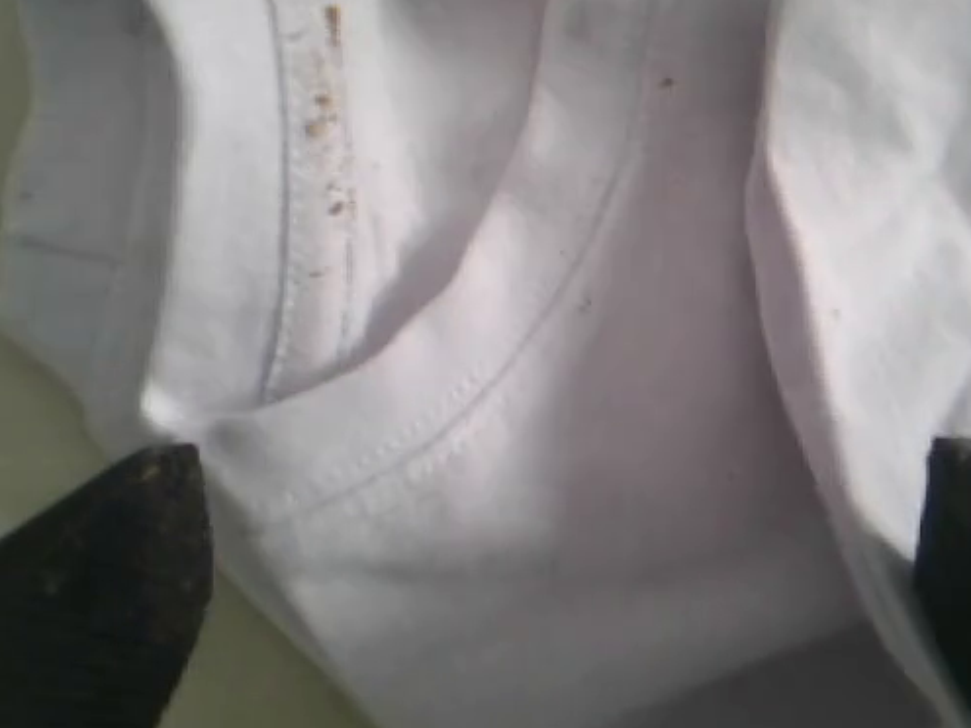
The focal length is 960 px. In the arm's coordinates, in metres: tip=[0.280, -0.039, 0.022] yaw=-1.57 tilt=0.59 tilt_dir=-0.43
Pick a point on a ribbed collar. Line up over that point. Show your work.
Ribbed collar: pixel (425, 417)
Where the gripper would land: (562, 508)
Gap right in the picture ≈ -0.018 m
Gap up in the picture ≈ 0.011 m
Picture right, in the arm's axes = (cos(yaw), sin(yaw)) = (cos(-1.57), sin(-1.57)) = (0.001, -1.000)
Picture up, in the arm's axes = (-sin(yaw), cos(yaw)) = (1.000, 0.001)
Move = gap right · picture right + gap up · picture up = -0.018 · (0.001, -1.000) + 0.011 · (1.000, 0.001) = (0.011, 0.018) m
Target = tip + move = (0.280, -0.039) + (0.011, 0.018) = (0.291, -0.021) m
Length of the move = √(0.011² + 0.018²) = 0.021 m
Lined up before the move (within 0.02 m)? 0.021 ≥ 0.02, so no
